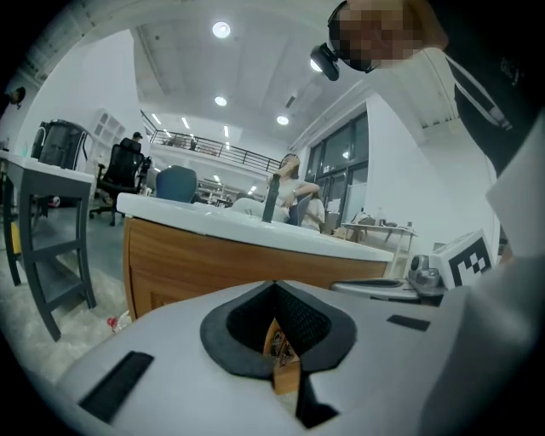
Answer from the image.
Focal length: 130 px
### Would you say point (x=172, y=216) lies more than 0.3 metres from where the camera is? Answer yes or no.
no

